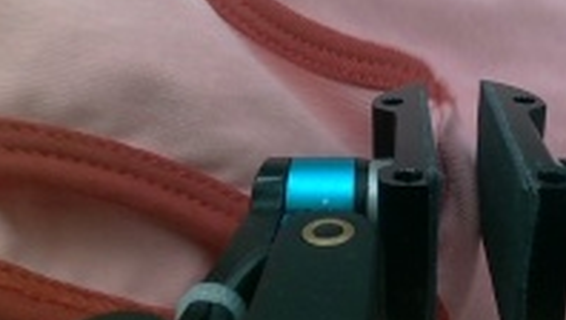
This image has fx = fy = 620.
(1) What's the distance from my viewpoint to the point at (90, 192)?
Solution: Its depth is about 96 millimetres.
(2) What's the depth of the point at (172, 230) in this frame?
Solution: Maybe 99 millimetres.
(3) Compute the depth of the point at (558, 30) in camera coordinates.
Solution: The camera is 144 millimetres from the point at (558, 30).
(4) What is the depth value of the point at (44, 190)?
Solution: Around 98 millimetres.
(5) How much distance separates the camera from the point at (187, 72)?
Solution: Maybe 104 millimetres.
